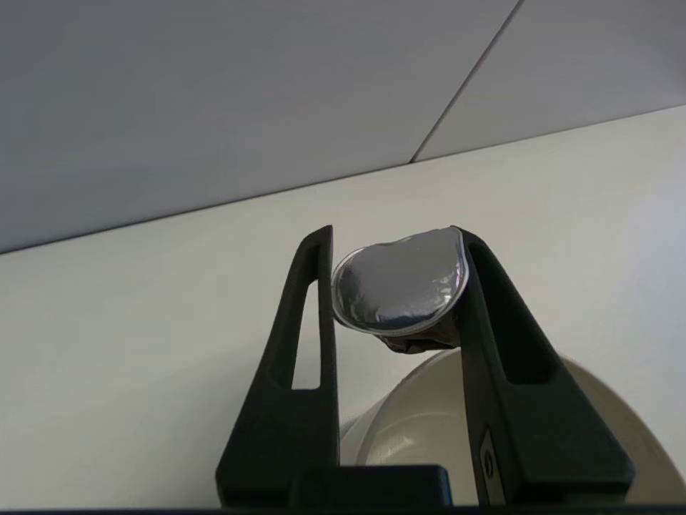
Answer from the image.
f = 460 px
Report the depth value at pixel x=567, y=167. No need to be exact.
about 32 cm
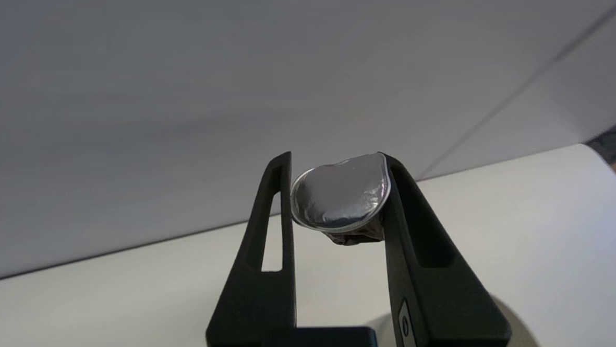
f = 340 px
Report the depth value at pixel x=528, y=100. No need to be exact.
about 27 cm
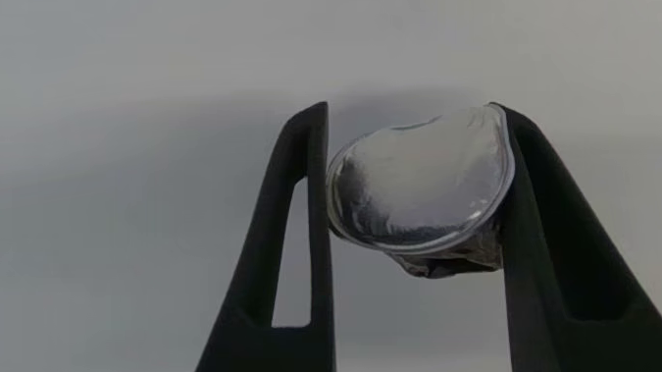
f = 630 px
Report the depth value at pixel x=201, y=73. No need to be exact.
about 16 cm
